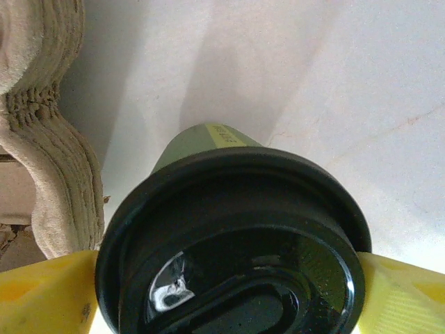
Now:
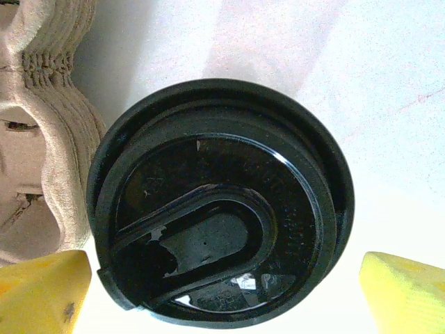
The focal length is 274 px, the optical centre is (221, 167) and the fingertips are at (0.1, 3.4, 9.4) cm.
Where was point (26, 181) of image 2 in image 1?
[11, 211]
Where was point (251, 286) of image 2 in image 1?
out of view
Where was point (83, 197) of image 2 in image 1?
[77, 237]
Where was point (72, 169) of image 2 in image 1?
[65, 213]
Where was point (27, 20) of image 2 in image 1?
[11, 63]
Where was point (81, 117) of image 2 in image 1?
[71, 153]
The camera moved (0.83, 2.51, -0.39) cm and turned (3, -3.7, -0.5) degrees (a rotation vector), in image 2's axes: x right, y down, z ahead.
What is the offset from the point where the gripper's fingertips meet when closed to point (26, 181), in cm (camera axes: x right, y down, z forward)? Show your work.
Match in image 1: (11, 211)
Lens distortion: small
Without the rotation = (11, 211) rotated by (-3, 3.7, 0.5) degrees = (36, 222)
Parallax in y = 222 - 181 = 41 px
Pixels from centre = 222 - 167 = 55 px
Depth = (focal length · move down - pixels from centre · move ahead) / parallax = (274 · 2.51 - 55 · (-0.39)) / 41 = (687.74 - (-21.45)) / 41 = 709.19 / 41 = 17.3 cm
Right of the camera = (x - centre x) · depth / focal length = (26 - 221) · 17.3 / 274 = -12.3 cm
Down from the camera = (y - centre y) · depth / focal length = (181 - 167) · 17.3 / 274 = 0.9 cm
From the fingertips = (right, down, depth) - fingertips = (-12.3, 0.9, 17.3) - (0.1, 3.4, 9.4) = (-12.4, -2.5, 7.9) cm
Between the fingers? no
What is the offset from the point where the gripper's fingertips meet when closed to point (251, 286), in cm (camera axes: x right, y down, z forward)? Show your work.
Match in image 1: out of view, so can't triangulate
Depth by eye ≈ 8.6 cm
Right of the camera = (x - centre x) · depth / focal length = (251 - 221) · 8.6 / 274 = 0.9 cm
Down from the camera = (y - centre y) · depth / focal length = (286 - 167) · 8.6 / 274 = 3.7 cm
From the fingertips = (right, down, depth) - fingertips = (0.9, 3.7, 8.6) - (0.1, 3.4, 9.4) = (0.8, 0.3, -0.8) cm
Between the fingers? yes
